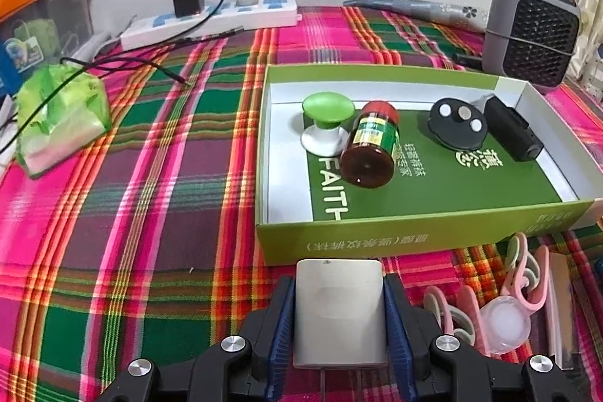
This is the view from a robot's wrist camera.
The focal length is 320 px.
Input: Which edge of the image, left or right, should be trimmed inward to remove the white power strip while keeping the red-capped jar?
Output: Left
Input: A point one quarter of the way from the white power strip toward the red-capped jar lies on which side of the white power strip, right or left?
Output: Right
Input: If the image centre were the origin and the x-axis pointed right, would the green box at x=420, y=230's x value be negative or positive?
Output: Positive
Input: If a depth image from this camera shows near things brighter, would the red-capped jar appear darker than the white plug adapter?
Output: Yes
Input: In a camera coordinate system whose z axis points into the scene, would the white power strip sit at a lower z than the white plug adapter?
Output: No
